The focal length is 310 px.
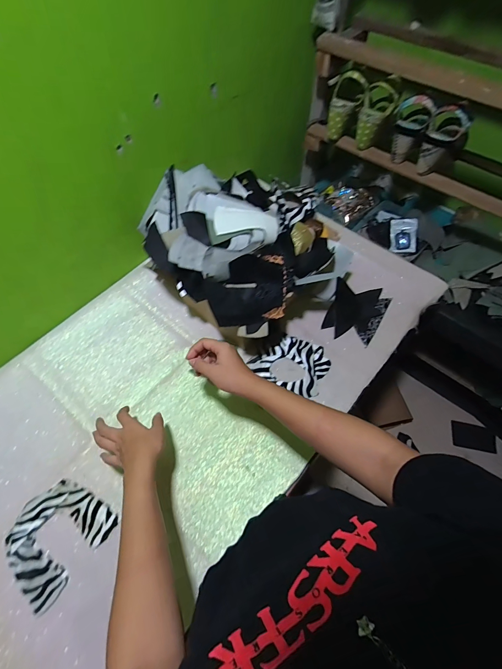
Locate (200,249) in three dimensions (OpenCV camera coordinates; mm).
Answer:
(-93, -157, 582)

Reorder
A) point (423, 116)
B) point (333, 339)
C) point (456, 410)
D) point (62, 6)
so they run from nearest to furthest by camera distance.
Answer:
1. point (62, 6)
2. point (333, 339)
3. point (423, 116)
4. point (456, 410)

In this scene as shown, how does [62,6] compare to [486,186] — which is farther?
[486,186]

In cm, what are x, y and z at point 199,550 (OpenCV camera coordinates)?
(-8.3, 34.9, 50.8)

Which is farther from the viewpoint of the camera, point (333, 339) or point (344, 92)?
point (344, 92)

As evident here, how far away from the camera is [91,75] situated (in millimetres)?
492

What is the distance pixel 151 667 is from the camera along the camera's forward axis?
0.28 metres

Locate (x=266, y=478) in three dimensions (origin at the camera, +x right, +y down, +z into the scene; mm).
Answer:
(28, 259, 564)

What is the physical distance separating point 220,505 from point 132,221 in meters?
0.60

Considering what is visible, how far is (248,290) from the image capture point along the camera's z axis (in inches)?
24.19

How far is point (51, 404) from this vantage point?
0.62m

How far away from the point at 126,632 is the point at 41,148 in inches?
25.53

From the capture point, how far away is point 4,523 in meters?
0.52

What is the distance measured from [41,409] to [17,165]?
1.410 feet

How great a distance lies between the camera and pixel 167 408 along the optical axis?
2.030ft

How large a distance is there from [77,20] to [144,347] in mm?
535

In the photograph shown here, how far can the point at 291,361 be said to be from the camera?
67.0 cm

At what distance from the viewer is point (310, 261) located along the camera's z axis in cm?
64.3

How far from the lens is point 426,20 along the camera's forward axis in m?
0.83

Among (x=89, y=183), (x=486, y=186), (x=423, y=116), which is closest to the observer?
(x=89, y=183)

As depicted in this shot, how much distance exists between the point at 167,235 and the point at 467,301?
81.1 centimetres

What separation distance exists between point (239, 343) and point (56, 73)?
0.53 metres

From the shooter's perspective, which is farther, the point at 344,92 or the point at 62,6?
the point at 344,92
